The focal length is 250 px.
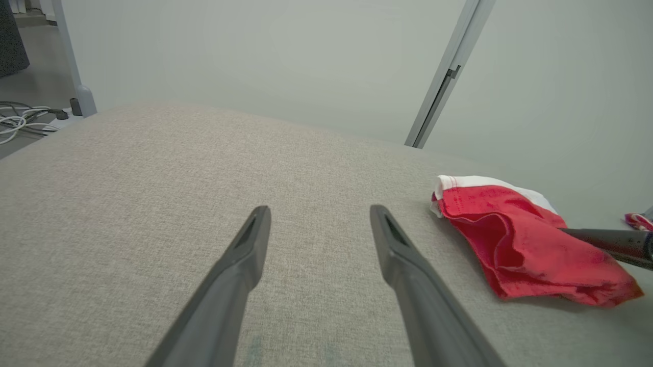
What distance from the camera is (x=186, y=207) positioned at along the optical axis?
22.2 cm

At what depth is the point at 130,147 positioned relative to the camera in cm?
28.4

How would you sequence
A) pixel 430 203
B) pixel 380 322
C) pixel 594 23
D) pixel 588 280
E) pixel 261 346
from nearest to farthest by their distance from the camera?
1. pixel 261 346
2. pixel 380 322
3. pixel 588 280
4. pixel 430 203
5. pixel 594 23

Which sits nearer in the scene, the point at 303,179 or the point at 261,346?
the point at 261,346

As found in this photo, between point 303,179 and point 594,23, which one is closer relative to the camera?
point 303,179

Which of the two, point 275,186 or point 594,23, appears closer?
point 275,186

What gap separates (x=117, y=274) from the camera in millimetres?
164

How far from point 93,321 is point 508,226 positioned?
303 mm

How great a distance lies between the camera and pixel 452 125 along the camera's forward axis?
0.771 m

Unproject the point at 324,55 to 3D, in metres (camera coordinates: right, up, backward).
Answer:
(-0.005, 0.364, -0.656)

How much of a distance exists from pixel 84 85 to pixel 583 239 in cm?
113.5

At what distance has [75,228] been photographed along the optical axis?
0.603ft

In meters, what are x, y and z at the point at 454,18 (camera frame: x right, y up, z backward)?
(0.318, 0.434, -0.605)

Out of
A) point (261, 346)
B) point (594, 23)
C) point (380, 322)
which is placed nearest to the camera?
point (261, 346)

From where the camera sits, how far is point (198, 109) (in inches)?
16.48

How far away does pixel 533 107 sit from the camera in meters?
0.726

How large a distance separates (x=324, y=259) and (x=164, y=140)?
25.5 centimetres

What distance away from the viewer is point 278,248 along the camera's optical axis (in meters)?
0.206

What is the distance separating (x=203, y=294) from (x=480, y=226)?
0.795ft

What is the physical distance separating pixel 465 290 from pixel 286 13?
690mm

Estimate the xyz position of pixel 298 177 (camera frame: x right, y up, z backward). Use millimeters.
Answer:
(-32, 19, -293)

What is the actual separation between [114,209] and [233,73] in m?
0.593

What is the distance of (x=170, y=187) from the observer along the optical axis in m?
0.237
